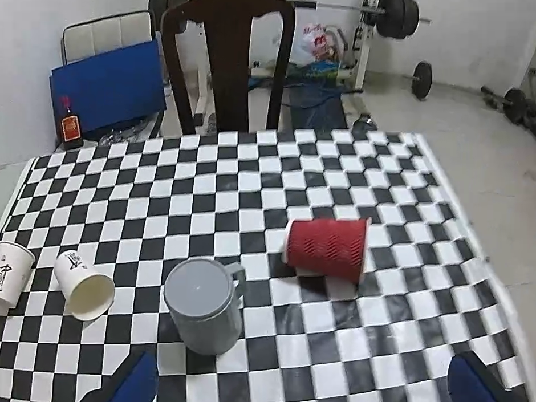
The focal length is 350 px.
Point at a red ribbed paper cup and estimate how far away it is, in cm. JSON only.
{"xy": [328, 247], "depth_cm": 44.5}
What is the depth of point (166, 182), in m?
0.58
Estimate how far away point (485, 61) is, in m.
2.27
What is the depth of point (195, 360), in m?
0.40
